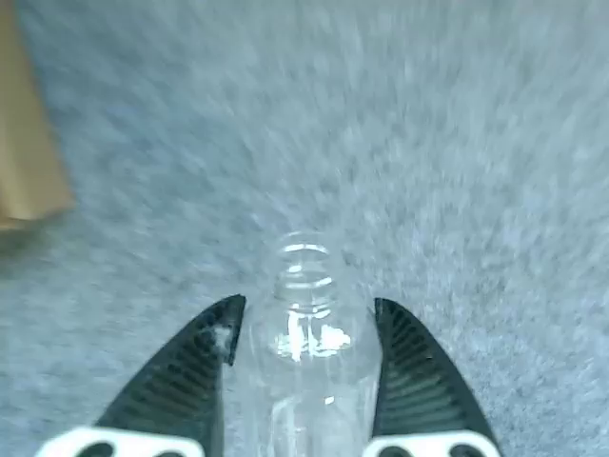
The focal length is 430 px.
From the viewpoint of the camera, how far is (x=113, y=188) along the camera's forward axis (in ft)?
0.635

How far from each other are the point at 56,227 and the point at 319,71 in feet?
0.451

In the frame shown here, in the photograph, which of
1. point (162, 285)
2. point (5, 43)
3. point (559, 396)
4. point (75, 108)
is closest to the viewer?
point (5, 43)

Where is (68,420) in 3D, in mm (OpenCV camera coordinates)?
(-124, 96, 216)

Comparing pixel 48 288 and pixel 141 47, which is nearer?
pixel 141 47

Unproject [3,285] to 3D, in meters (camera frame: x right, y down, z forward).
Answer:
(-0.146, 0.026, 0.200)

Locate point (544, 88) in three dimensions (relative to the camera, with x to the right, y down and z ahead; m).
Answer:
(0.105, -0.065, 0.198)

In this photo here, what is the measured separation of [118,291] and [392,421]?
163 mm

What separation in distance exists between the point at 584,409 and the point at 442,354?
0.630 ft

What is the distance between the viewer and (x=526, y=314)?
8.70 inches

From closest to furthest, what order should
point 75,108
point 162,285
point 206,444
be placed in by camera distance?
1. point 206,444
2. point 75,108
3. point 162,285

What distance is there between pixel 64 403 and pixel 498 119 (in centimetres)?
25.1

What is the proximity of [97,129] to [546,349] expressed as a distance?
24.4 cm

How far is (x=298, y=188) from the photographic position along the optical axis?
0.653 feet

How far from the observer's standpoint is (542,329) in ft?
0.732

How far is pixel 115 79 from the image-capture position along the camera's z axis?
0.600ft

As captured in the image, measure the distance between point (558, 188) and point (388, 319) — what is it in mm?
143

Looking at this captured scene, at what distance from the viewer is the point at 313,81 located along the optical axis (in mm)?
188

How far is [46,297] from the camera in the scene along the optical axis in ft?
0.665

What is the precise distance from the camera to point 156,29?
0.179 metres

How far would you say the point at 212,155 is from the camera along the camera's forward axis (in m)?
0.193

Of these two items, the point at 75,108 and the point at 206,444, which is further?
the point at 75,108

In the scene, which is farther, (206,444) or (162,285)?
(162,285)
